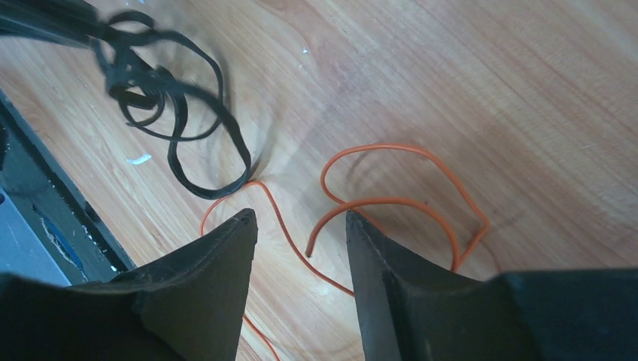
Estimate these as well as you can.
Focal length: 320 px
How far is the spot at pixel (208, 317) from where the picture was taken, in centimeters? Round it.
approximately 8 centimeters
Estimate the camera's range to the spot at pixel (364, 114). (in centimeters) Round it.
approximately 13 centimeters
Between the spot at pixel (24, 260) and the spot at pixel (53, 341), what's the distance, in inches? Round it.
approximately 24 inches
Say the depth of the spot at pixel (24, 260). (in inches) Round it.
approximately 19 inches
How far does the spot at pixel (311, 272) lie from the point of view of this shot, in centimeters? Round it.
approximately 18 centimeters
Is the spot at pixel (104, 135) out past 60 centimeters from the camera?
no
